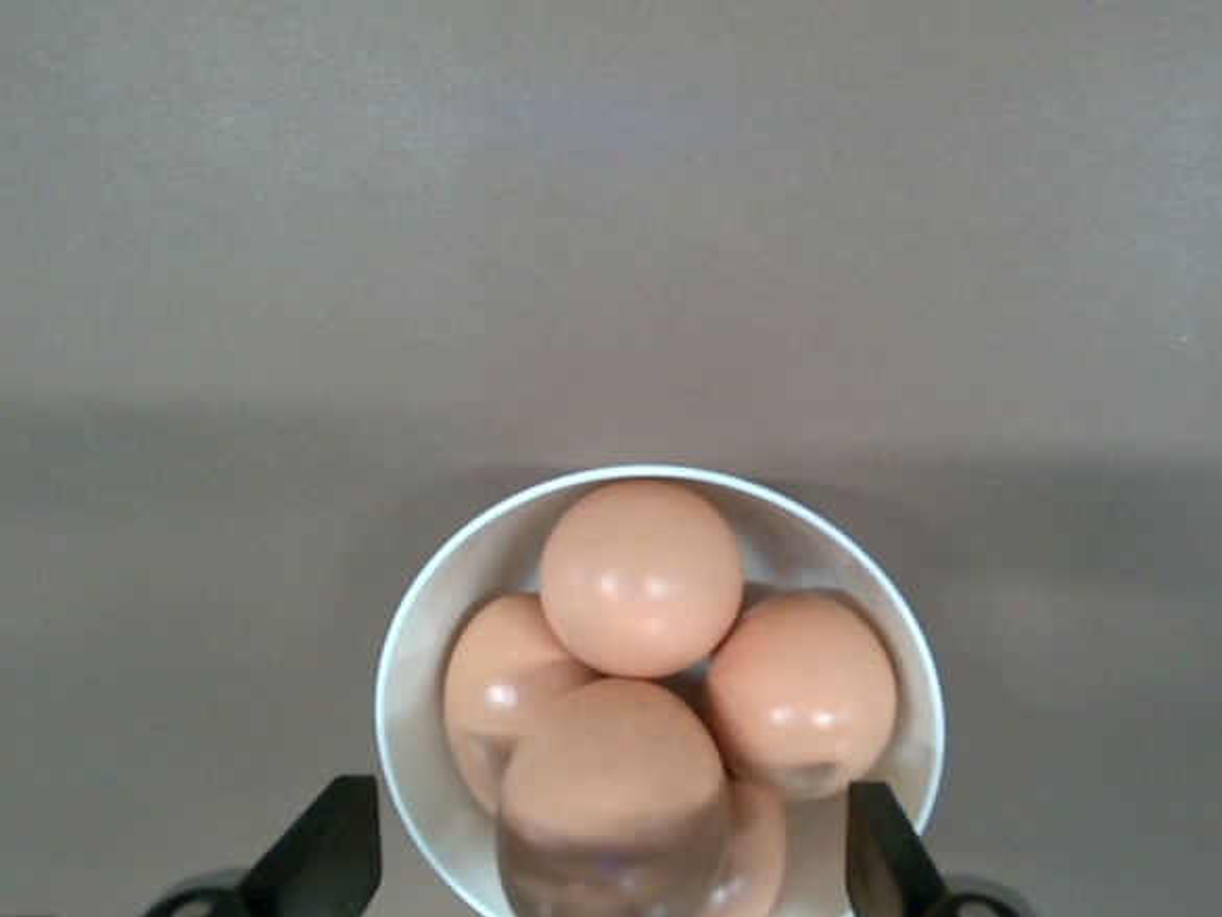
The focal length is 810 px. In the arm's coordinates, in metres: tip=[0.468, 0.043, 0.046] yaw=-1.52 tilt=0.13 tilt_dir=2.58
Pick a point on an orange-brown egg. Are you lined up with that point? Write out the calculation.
Orange-brown egg: at (615, 794)
Where the gripper would land: (620, 798)
Gap right in the picture ≈ 0.002 m
Gap up in the picture ≈ 0.014 m
Picture right, in the arm's axes = (cos(yaw), sin(yaw)) = (cos(-1.52), sin(-1.52)) = (0.051, -0.999)
Picture up, in the arm's axes = (-sin(yaw), cos(yaw)) = (0.999, 0.051)
Move = gap right · picture right + gap up · picture up = 0.002 · (0.051, -0.999) + 0.014 · (0.999, 0.051) = (0.014, -0.001) m
Target = tip + move = (0.468, 0.043) + (0.014, -0.001) = (0.482, 0.042) m
Distance to move = √(0.014² + (-0.001)²) = 0.014 m
Lined up (within 0.02 m)? 0.014 < 0.02, so yes
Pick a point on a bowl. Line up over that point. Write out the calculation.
Bowl: at (790, 544)
Where the gripper would land: (620, 798)
Gap right in the picture ≈ 0.035 m
Gap up in the picture ≈ 0.046 m
Picture right, in the arm's axes = (cos(yaw), sin(yaw)) = (cos(-1.52), sin(-1.52)) = (0.051, -0.999)
Picture up, in the arm's axes = (-sin(yaw), cos(yaw)) = (0.999, 0.051)
Move = gap right · picture right + gap up · picture up = 0.035 · (0.051, -0.999) + 0.046 · (0.999, 0.051) = (0.048, -0.033) m
Target = tip + move = (0.468, 0.043) + (0.048, -0.033) = (0.516, 0.010) m
Distance to move = √(0.048² + (-0.033)²) = 0.058 m
Lined up to begin with (within 0.02 m)? 0.058 ≥ 0.02, so no
